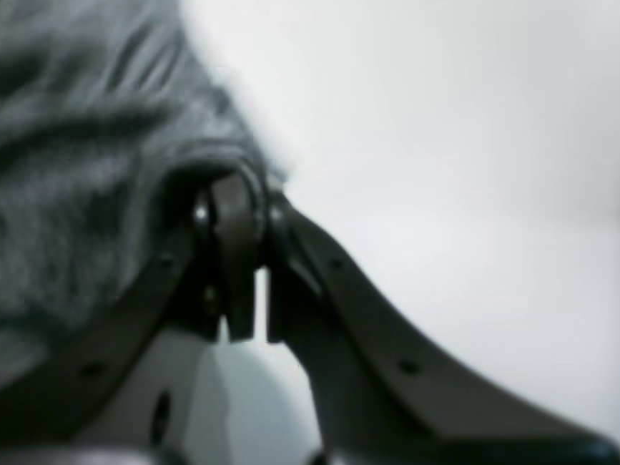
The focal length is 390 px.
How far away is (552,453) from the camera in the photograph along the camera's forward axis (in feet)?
0.139

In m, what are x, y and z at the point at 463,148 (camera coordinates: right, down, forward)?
(0.098, -0.055, 0.273)

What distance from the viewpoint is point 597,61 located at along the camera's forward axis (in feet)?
1.119

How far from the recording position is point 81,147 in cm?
17.6

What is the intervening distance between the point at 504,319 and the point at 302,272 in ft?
0.650

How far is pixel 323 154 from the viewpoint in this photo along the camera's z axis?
23.9cm

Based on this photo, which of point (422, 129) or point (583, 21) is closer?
point (422, 129)

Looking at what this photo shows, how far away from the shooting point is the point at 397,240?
0.238 meters

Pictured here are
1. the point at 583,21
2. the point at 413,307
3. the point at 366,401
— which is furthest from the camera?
the point at 583,21

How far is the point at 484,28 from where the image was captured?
31.4 cm

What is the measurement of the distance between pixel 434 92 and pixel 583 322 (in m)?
0.170

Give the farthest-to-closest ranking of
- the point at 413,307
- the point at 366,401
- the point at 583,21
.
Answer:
the point at 583,21, the point at 413,307, the point at 366,401

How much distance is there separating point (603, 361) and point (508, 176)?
123mm

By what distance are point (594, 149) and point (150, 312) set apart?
34.1 cm

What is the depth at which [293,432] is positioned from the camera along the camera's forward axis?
0.189 meters

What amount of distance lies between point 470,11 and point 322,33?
5.01 inches

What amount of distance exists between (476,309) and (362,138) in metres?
0.121

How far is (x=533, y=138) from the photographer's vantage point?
0.967 ft

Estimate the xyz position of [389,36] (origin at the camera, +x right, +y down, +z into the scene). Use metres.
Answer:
(0.054, -0.136, 0.284)

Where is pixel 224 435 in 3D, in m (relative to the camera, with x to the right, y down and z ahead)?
(-0.040, 0.093, 0.176)

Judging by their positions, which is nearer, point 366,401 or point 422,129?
point 366,401

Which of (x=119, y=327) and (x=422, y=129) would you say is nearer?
(x=119, y=327)

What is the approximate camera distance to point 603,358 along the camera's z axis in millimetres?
257
